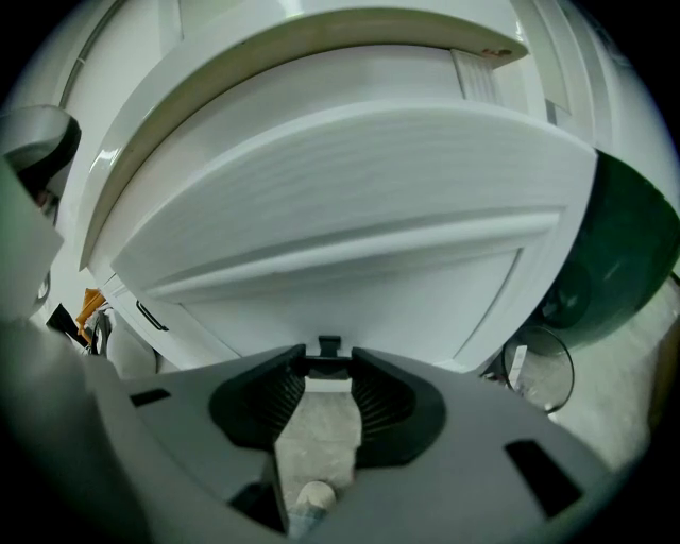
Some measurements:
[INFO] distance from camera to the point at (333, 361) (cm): 10
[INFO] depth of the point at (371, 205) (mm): 65
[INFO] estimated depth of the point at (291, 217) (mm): 72
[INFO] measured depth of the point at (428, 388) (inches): 2
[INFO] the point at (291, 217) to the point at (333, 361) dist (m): 0.09
